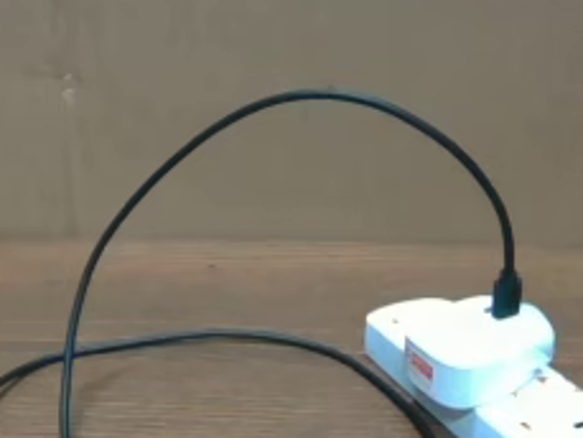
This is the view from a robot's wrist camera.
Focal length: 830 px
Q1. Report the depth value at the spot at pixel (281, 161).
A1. about 24.4 inches

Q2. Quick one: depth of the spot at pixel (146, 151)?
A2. about 24.3 inches

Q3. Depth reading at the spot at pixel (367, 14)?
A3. about 22.9 inches

